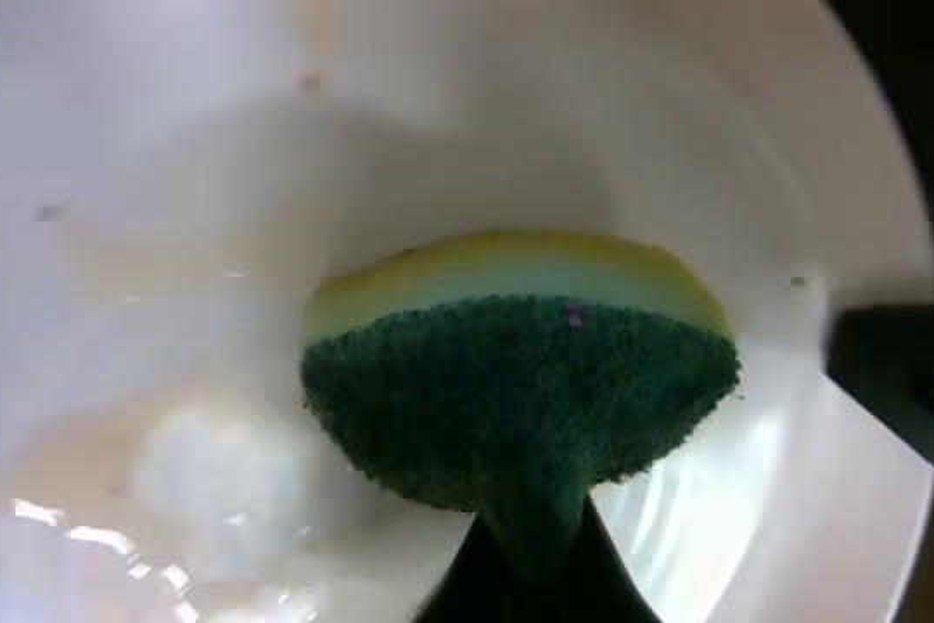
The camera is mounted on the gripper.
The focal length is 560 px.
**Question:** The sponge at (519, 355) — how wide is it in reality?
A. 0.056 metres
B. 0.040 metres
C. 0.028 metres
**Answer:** A

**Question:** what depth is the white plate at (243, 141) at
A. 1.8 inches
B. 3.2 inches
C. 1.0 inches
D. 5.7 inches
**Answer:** B

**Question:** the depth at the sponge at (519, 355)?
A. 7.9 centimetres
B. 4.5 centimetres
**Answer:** A

